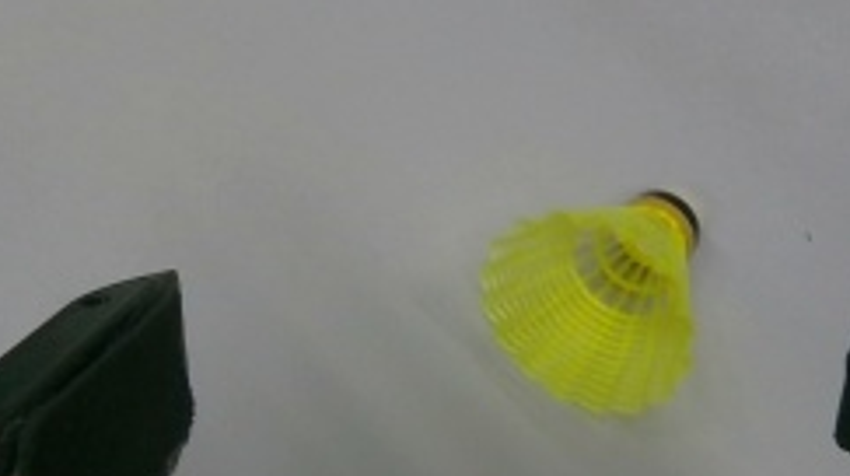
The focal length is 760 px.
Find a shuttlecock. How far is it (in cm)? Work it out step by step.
Pixel: (596, 306)
Opposite edges: (480, 304), (690, 304)
Apparent size = 690 − 480 = 210 px
Actual size ≈ 6.6 cm
Distance = focal length × actual size / apparent size = 760 × 6.6 / 210 = 23.9 cm
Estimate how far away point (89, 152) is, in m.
0.254
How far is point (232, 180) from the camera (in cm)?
25.7
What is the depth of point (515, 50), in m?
0.305
